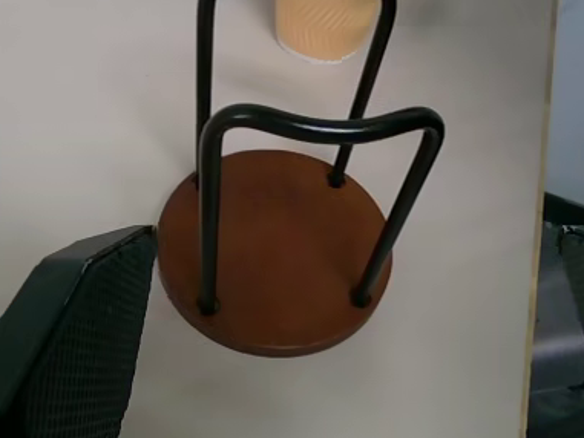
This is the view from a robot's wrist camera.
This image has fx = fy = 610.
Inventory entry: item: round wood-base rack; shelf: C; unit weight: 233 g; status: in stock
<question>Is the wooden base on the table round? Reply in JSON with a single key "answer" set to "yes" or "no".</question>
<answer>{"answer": "yes"}</answer>
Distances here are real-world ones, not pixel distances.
<question>Please determine how far apart point column 296, row 169 and point column 339, row 254 are.</question>
<answer>2.0 inches.</answer>
<question>Okay, point column 411, row 429 versus point column 296, row 169: which one's closer to the camera?</question>
<answer>Point column 411, row 429.</answer>
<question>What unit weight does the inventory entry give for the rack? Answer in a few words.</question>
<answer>233 g</answer>
<question>Can you tell how far point column 223, row 284 is from the camera?</question>
<answer>9.8 inches.</answer>
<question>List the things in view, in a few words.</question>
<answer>round stand with black bars, ridged tan cup-like object, pale table, dark gripper fingers</answer>
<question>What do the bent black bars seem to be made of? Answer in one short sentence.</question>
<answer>They seem to be made of metal.</answer>
